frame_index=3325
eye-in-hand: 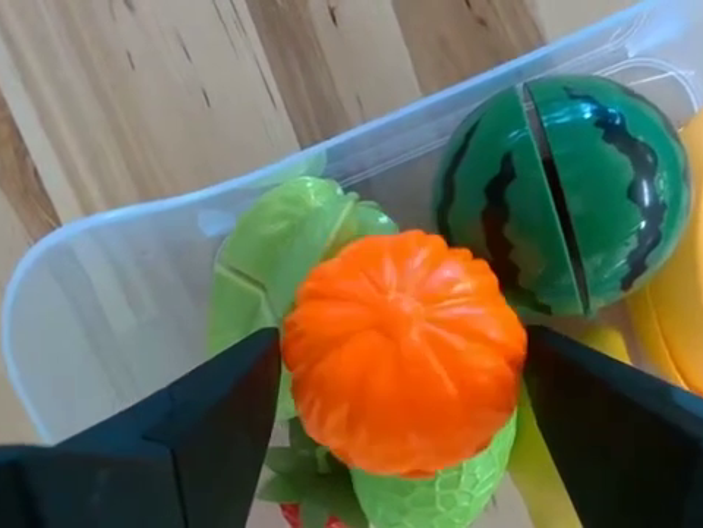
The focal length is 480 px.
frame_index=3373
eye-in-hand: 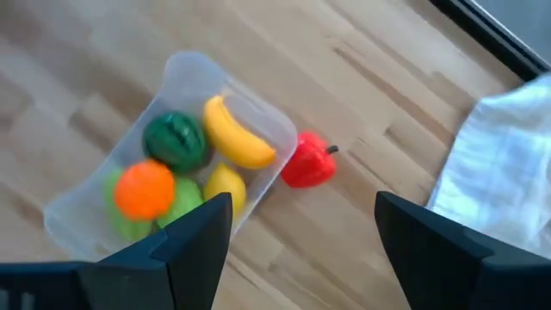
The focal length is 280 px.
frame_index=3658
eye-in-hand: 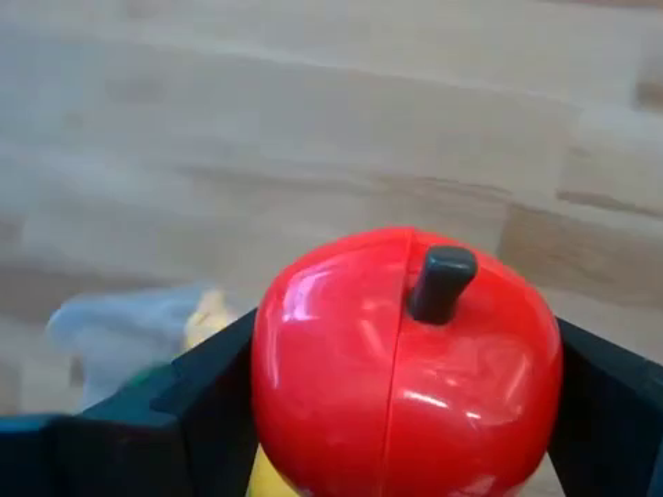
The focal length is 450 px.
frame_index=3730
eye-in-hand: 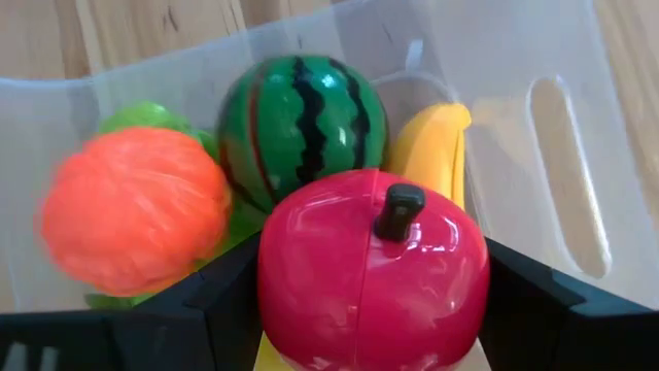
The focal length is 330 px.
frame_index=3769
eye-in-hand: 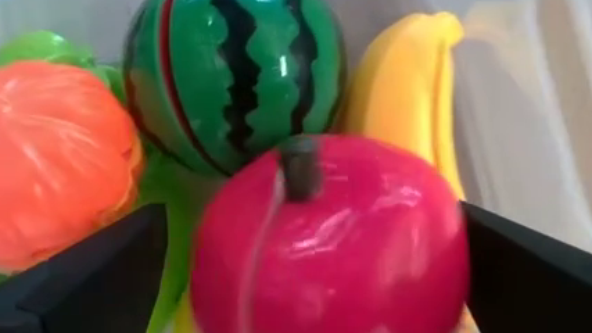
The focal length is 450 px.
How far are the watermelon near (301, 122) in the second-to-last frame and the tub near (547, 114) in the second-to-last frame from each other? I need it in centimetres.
12.4 cm.
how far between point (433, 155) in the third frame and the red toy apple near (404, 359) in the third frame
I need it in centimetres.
17.6 cm.
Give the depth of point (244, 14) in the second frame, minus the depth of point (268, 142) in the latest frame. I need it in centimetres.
24.5 cm.
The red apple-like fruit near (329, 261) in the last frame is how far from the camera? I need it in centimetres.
7.8 cm.
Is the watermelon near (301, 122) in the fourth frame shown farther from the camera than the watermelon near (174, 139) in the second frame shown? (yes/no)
No.
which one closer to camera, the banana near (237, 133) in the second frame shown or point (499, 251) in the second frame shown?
Point (499, 251) in the second frame shown.
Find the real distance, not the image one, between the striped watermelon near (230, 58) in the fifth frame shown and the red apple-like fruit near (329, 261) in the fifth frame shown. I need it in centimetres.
4.6 cm.
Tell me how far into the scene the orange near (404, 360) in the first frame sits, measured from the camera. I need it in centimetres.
8.8 cm.
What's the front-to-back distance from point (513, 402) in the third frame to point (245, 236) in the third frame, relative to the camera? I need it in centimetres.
19.4 cm.
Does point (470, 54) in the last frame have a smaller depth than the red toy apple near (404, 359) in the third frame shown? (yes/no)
No.
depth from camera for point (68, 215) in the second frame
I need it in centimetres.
31.5 cm.
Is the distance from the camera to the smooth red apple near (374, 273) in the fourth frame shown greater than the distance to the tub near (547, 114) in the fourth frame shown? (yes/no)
No.
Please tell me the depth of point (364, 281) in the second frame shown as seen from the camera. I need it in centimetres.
35.8 cm.
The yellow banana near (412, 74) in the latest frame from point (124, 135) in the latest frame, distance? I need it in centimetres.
7.0 cm.
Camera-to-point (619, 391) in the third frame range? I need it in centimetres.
6.6 cm.
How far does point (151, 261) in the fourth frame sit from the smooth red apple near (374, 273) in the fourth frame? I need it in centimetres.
5.8 cm.
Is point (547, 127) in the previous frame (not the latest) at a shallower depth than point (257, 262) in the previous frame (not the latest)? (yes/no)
No.
